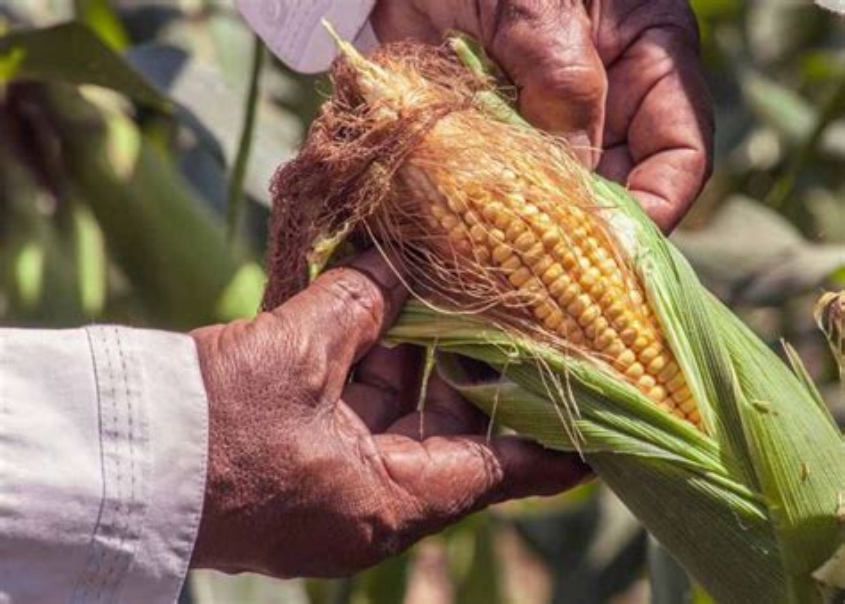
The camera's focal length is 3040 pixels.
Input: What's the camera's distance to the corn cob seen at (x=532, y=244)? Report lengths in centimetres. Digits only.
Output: 103.5
